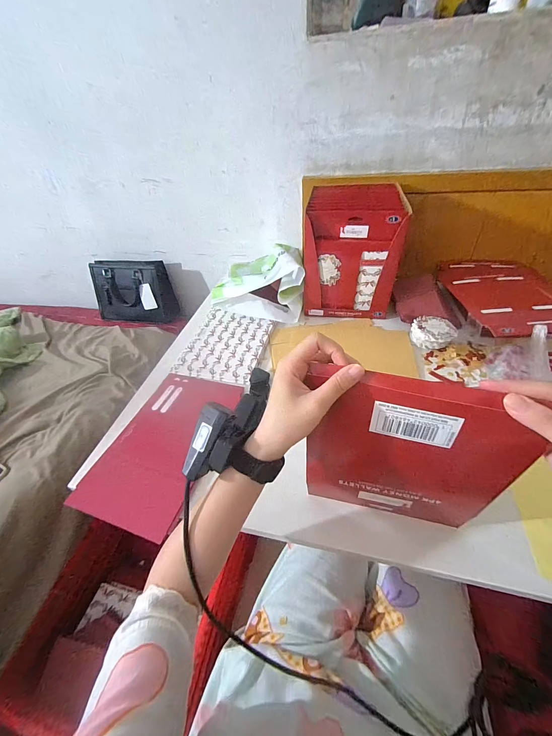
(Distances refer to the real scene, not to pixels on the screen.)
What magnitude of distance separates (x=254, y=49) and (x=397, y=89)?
324 millimetres

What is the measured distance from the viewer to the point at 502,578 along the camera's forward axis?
0.339 meters

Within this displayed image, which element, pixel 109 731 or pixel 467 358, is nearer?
pixel 109 731

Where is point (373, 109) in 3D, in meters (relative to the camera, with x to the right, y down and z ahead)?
(0.223, -0.588, 0.664)

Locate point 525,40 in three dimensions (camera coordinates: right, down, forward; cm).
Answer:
(48.1, -63.2, 56.1)

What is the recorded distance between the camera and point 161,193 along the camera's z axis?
2.931 feet

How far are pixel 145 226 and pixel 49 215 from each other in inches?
13.74

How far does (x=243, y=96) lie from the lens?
688 millimetres

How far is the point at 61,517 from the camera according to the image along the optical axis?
593 mm

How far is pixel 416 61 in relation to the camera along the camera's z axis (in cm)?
60.0

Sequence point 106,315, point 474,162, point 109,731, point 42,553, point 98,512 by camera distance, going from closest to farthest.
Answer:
point 109,731
point 98,512
point 42,553
point 474,162
point 106,315

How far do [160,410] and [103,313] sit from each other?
2.374ft

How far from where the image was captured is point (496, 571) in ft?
1.131

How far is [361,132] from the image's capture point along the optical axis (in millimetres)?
691

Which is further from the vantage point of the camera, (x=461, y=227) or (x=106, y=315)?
(x=106, y=315)

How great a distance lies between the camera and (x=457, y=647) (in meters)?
0.391

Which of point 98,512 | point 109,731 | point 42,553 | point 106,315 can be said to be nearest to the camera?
point 109,731

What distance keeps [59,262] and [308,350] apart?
129.6 cm

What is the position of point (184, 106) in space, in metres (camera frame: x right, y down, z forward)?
(-0.232, -0.664, 0.740)

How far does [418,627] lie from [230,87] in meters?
1.097

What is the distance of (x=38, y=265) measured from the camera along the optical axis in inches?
46.10

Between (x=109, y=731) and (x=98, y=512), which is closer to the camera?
(x=109, y=731)

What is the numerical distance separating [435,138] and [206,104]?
558 millimetres
